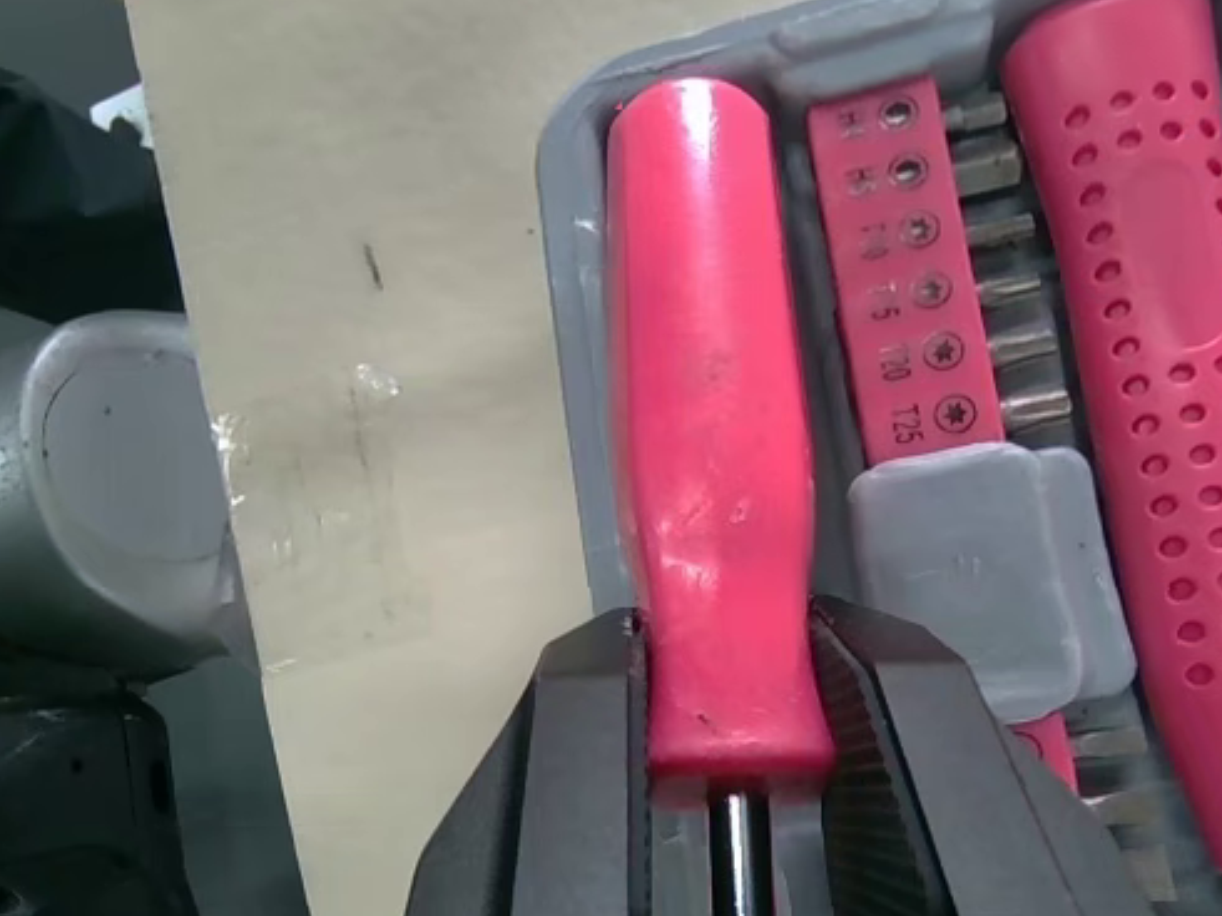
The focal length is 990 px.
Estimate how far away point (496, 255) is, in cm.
14.6
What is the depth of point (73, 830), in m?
0.212
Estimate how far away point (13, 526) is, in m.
0.217
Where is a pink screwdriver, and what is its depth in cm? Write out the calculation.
Position in the image: (700, 401)
Endpoints: (639, 618), (806, 605)
Apparent span = √((806 − 639)² + (618 − 605)²) = 168 px
Actual span ≈ 1.6 cm
Depth = focal length × actual span / apparent span = 990 × 1.6 / 168 = 9.4 cm
